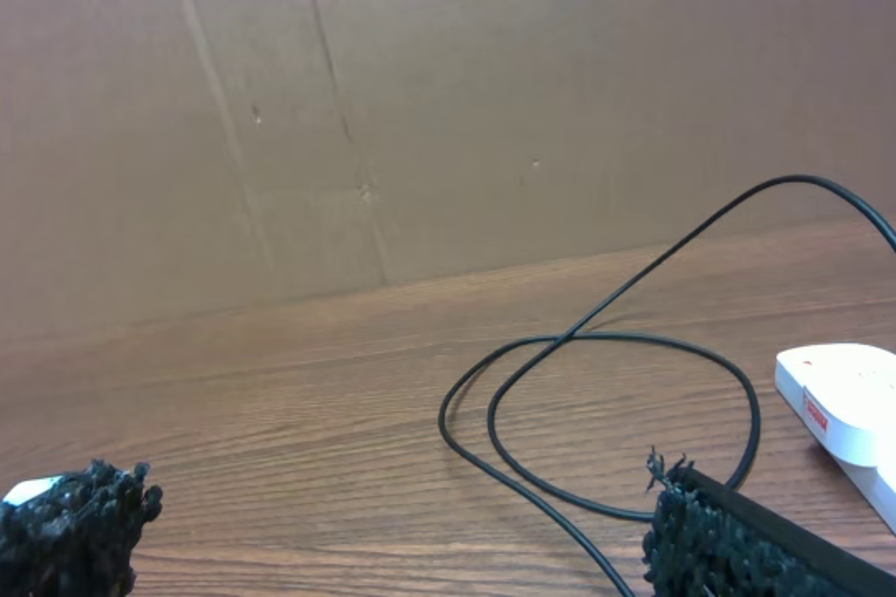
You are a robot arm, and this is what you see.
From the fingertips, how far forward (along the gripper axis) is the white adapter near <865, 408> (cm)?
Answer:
Roughly 14.7 cm.
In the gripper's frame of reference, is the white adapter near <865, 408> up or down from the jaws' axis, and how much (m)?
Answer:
Down 0.089 m.
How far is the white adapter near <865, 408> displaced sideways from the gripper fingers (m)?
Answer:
Right 0.229 m.
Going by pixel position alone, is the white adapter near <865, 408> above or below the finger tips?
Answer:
Above.
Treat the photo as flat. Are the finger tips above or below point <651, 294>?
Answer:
Below.
